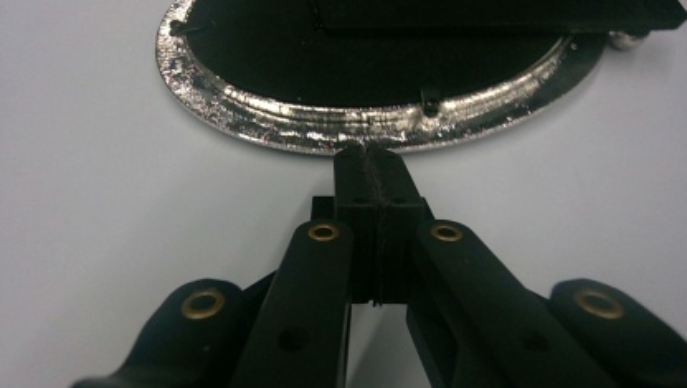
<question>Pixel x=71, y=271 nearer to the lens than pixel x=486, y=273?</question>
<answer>no</answer>
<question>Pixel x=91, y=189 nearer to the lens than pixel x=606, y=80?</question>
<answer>yes</answer>
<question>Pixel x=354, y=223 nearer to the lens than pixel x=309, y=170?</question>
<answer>yes</answer>
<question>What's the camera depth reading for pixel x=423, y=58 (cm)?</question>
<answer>~12.5 centimeters</answer>
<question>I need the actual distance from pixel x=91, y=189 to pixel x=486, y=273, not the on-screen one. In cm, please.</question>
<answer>~12.1 centimeters</answer>
